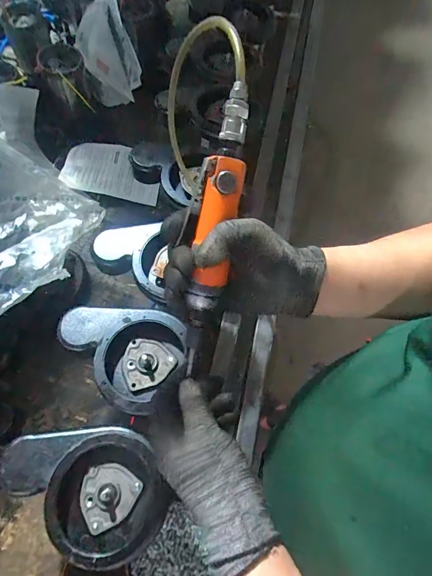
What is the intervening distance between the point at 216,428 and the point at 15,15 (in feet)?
3.210

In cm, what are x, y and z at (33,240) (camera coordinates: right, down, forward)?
(-25.9, -6.8, 50.8)

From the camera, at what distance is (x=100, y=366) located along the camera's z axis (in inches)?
18.35

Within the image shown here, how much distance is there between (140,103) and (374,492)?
0.937 metres

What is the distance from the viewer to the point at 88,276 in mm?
700

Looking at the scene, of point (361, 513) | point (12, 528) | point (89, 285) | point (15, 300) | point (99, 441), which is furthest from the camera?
point (89, 285)

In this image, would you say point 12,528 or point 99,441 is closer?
point 99,441

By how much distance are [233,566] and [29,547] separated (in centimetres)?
44.3

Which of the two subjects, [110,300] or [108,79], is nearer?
[110,300]

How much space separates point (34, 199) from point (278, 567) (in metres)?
0.544

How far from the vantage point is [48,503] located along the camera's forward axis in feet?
1.324

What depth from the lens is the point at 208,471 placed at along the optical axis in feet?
0.978

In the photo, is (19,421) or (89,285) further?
(89,285)

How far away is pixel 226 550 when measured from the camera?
275mm

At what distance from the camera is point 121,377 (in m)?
0.481

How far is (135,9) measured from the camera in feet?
2.644

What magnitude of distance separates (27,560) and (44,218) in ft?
1.671

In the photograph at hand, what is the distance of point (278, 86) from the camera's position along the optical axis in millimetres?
908

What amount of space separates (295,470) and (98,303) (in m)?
0.491

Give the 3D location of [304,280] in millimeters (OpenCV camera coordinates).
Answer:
(86, -7, 350)

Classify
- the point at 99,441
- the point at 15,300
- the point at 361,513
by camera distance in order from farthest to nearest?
the point at 15,300
the point at 99,441
the point at 361,513

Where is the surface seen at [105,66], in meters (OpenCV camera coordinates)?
(-0.263, -0.527, 0.837)

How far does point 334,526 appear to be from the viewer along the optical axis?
11.01 inches
